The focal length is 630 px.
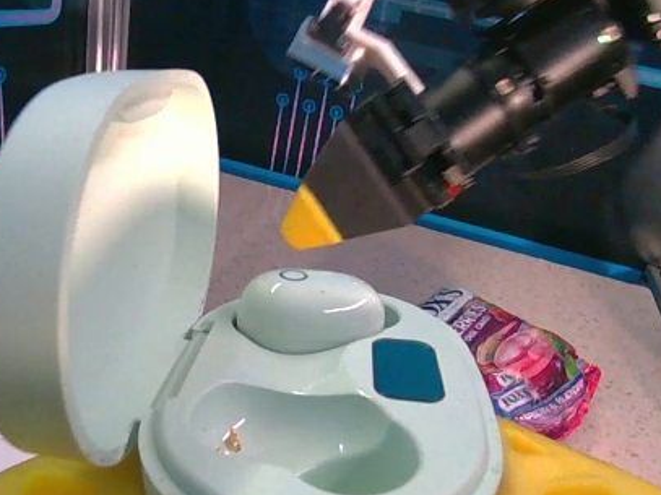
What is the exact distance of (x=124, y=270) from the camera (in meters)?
0.084

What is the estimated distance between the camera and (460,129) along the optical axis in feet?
1.068

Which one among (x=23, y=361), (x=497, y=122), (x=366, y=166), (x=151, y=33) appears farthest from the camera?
(x=151, y=33)

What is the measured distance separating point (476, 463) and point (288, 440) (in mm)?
20

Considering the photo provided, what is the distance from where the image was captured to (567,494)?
2.77 inches

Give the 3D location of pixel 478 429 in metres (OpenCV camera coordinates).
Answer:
(0.016, 0.020, 0.070)

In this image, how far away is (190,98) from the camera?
91 millimetres

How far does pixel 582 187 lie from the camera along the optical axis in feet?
2.426

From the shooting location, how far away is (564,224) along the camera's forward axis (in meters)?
0.760

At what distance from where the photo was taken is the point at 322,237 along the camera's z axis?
12.32 inches

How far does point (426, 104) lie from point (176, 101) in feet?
0.844

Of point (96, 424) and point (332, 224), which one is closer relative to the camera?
point (96, 424)

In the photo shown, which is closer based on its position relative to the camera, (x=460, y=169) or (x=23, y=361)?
(x=23, y=361)

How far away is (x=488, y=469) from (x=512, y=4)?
29.3cm

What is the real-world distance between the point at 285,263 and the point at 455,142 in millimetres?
289

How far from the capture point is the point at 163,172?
9.4 centimetres

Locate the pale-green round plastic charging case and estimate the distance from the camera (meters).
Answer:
(330, 486), 0.064 meters

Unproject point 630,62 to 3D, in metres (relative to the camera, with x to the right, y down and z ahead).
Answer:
(0.156, -0.096, 0.326)
